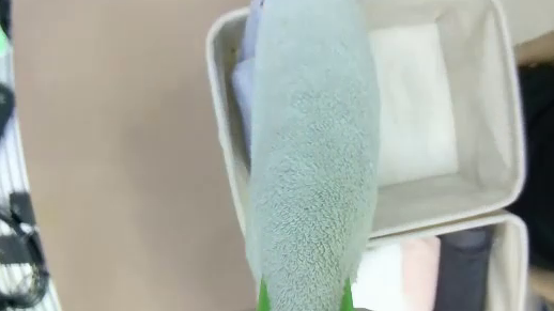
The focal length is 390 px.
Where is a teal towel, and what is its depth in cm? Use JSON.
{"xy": [314, 100], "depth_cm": 14.9}
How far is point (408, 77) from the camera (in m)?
0.45
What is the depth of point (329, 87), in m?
0.15
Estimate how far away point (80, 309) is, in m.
0.49
